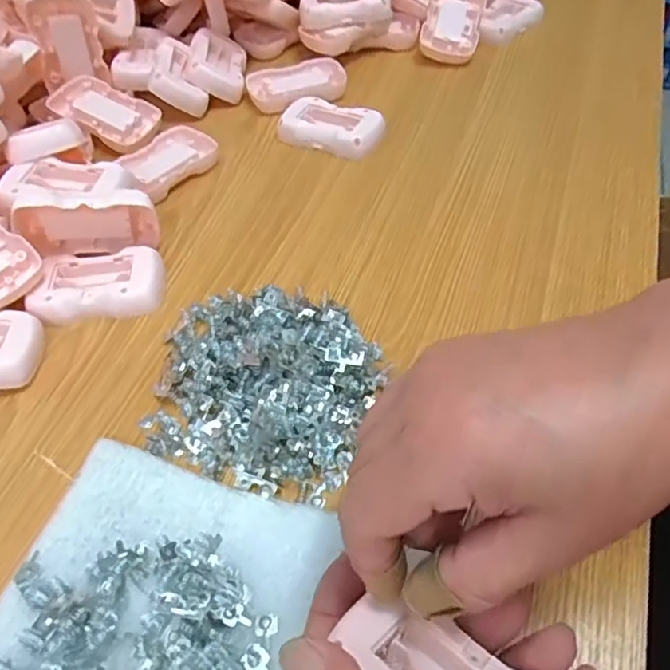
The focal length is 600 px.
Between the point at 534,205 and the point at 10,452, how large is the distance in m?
0.38

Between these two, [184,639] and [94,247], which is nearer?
[184,639]

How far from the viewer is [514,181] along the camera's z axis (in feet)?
1.53

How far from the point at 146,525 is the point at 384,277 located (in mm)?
215

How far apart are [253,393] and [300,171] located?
23.5cm

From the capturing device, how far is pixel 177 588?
10.27 inches

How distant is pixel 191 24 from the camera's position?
2.082ft

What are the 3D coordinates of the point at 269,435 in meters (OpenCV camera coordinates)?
(-0.034, 0.052, 0.310)

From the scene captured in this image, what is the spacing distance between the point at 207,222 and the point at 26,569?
0.27 meters

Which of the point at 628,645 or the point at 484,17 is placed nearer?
the point at 628,645

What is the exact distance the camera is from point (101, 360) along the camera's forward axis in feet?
1.22

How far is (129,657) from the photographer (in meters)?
0.25

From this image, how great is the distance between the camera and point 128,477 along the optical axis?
0.30m

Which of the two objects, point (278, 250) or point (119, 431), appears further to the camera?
point (278, 250)

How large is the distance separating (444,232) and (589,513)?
28.3 centimetres

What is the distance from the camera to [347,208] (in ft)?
1.50

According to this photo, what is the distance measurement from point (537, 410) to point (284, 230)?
0.31 m

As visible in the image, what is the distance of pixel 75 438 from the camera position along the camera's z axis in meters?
0.33

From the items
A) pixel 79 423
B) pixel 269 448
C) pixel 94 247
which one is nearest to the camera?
pixel 269 448

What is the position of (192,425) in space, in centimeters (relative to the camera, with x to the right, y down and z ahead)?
(-7.8, 5.0, 32.8)

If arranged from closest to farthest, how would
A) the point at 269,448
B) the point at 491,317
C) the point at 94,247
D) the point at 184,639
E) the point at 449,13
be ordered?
the point at 184,639 → the point at 269,448 → the point at 491,317 → the point at 94,247 → the point at 449,13

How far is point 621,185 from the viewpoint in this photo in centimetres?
44.8

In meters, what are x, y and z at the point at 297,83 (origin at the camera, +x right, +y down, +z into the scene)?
(-0.034, -0.231, 0.548)
